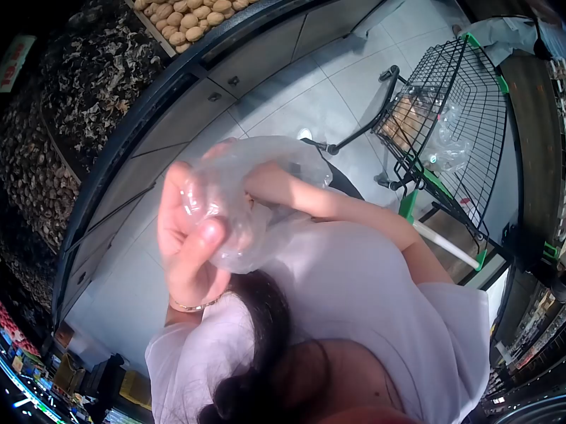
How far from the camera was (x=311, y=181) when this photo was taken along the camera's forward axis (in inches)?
12.11

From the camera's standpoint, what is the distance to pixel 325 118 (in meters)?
1.16

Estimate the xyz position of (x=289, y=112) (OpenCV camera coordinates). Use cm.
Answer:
(3.4, -56.6, 113.9)

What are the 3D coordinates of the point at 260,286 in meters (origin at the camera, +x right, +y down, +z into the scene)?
(-0.018, 0.059, 0.167)

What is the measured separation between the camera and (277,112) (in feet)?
3.74

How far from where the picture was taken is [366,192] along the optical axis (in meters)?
1.33

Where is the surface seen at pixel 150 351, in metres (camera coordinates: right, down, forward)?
(-0.183, 0.186, 0.208)

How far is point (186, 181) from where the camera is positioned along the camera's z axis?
0.379ft

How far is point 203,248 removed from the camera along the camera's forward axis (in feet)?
0.40

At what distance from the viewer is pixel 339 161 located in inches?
48.65

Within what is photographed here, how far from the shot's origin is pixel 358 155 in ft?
4.10

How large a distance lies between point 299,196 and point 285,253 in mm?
77

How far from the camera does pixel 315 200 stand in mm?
261
